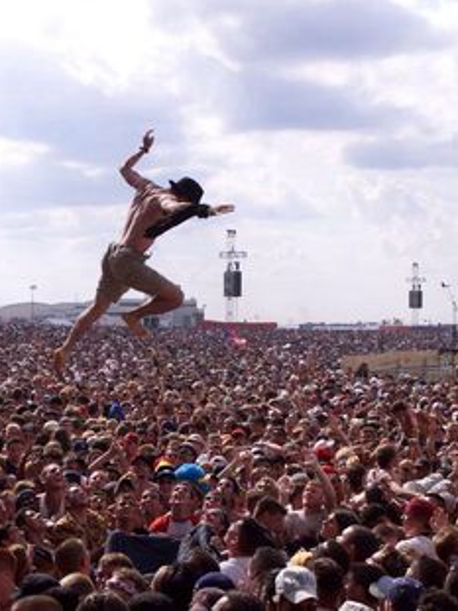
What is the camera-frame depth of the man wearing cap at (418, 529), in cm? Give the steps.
Edges: (415, 496), (415, 556)
True size across the line of sight ≈ 33.6 cm
Apparent size = 556 - 496 = 60 px
Focal length ≈ 1390 px
Depth = focal length · true size / apparent size = 1390 · 33.6 / 60 = 778.4 cm
